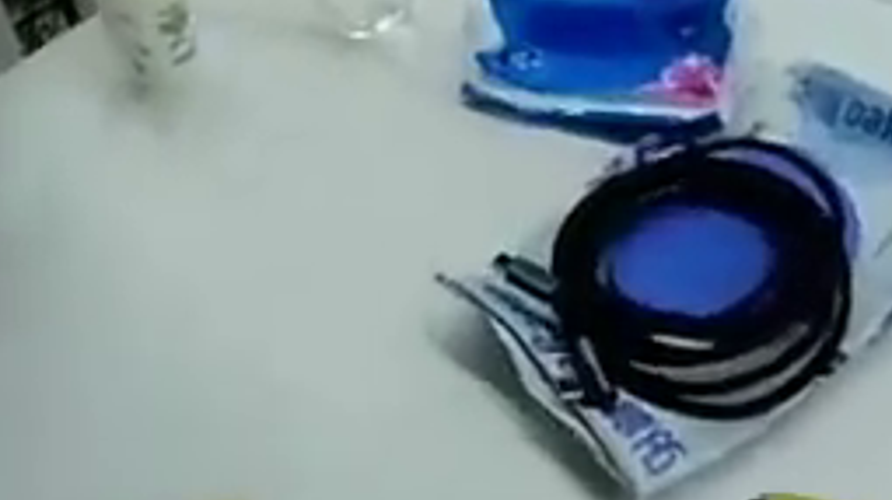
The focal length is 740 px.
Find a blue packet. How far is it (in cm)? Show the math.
Pixel: (599, 36)
Edge pixels: (470, 55), (732, 55)
Span in the image = 732 - 470 = 262 px
Real span ≈ 12.8 cm
Distance from the camera = focal length · real span / span in the image = 740 · 12.8 / 262 = 36.2 cm
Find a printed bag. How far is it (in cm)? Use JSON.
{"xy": [858, 159], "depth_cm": 28.9}
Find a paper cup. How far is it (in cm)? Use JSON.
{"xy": [141, 12], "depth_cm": 37.8}
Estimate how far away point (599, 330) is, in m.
0.233
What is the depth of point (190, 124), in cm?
38.9
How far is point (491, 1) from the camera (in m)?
0.378
